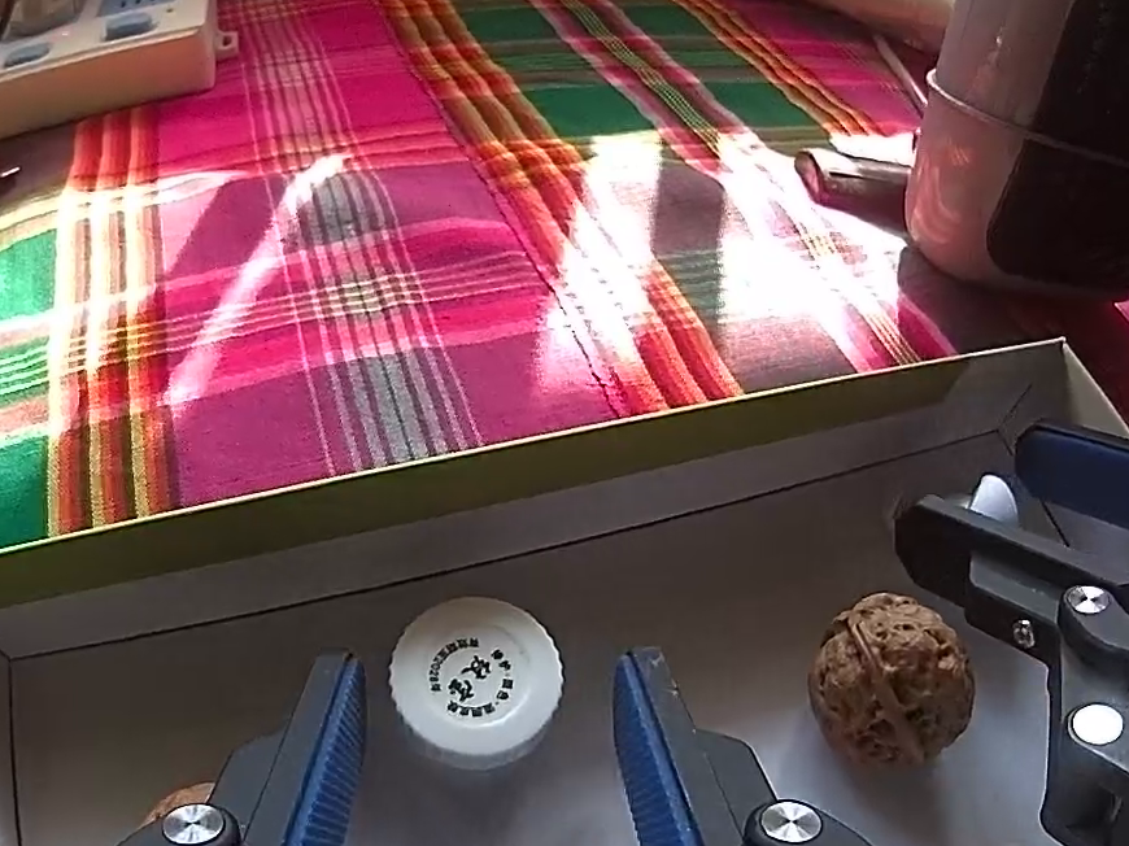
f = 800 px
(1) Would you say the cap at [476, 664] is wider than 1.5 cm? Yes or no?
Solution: Yes.
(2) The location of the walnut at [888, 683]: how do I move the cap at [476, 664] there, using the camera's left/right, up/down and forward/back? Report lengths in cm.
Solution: Right by 6.6 cm, down by 0.5 cm and back by 0.5 cm.
